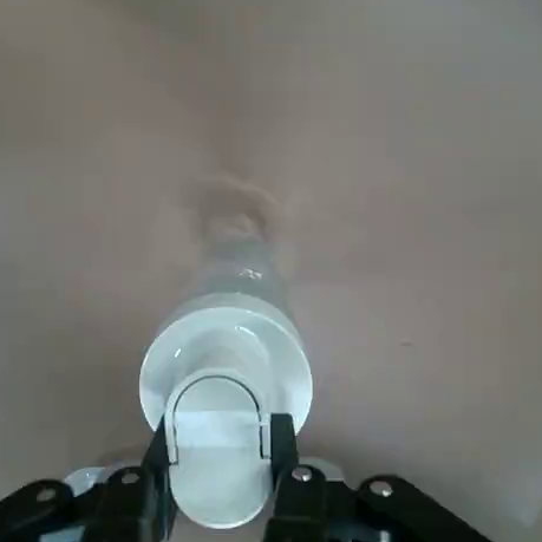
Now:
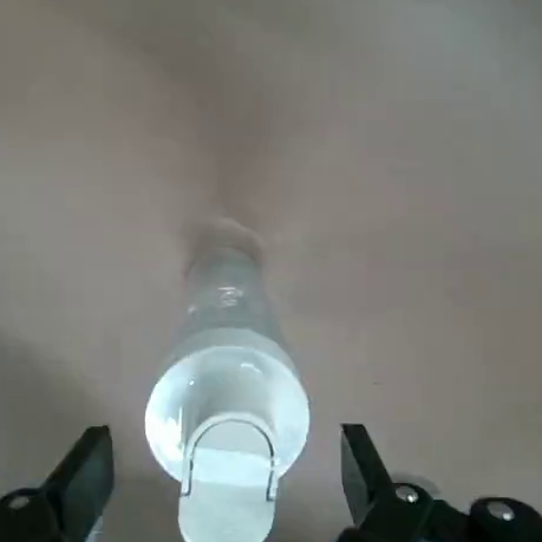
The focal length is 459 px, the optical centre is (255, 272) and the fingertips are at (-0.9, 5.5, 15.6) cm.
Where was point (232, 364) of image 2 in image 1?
[221, 326]
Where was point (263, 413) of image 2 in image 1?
[250, 374]
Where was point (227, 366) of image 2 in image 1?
[216, 329]
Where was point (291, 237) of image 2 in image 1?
[298, 199]
